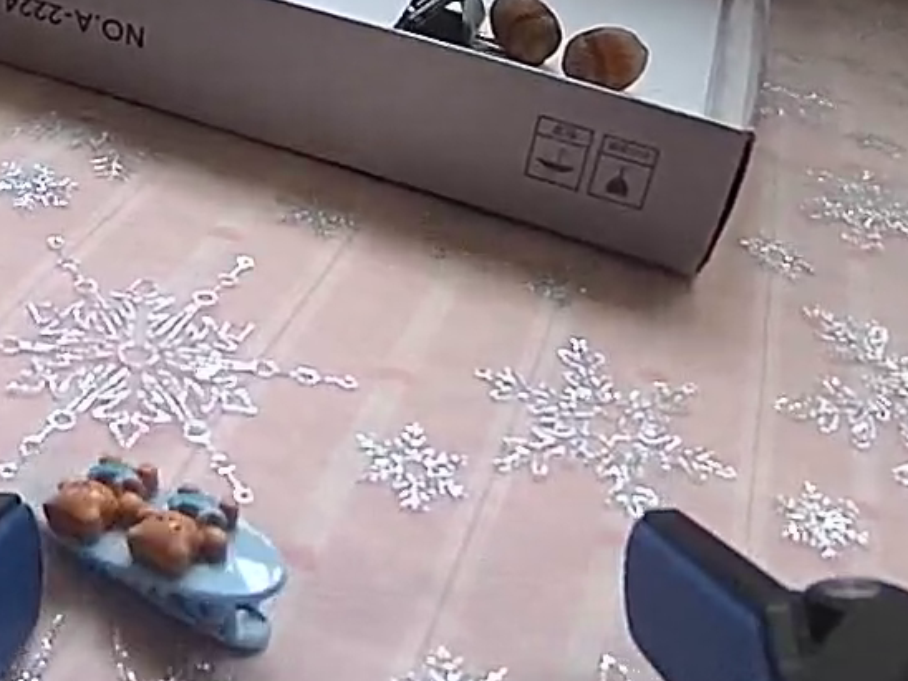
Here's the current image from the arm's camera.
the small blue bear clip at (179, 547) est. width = 1.7 centimetres
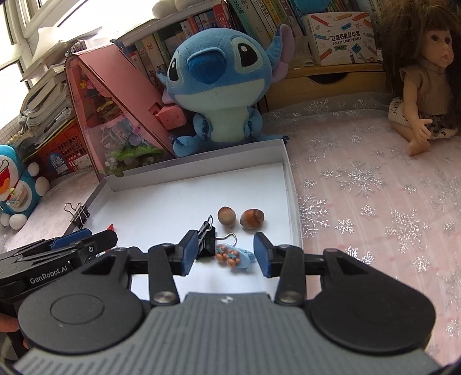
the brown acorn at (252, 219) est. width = 2.3 centimetres
